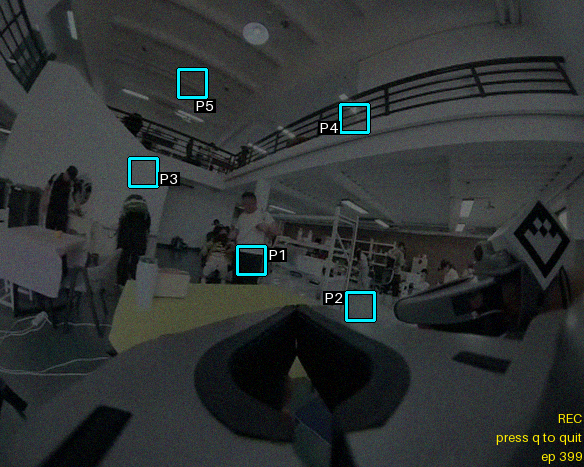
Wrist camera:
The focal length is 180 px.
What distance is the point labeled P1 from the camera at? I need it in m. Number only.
2.14
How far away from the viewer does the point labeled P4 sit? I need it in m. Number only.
2.68
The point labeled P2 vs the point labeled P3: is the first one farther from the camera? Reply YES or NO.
YES
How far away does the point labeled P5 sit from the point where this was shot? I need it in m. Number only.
4.77
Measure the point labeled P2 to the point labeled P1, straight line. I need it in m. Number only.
3.53
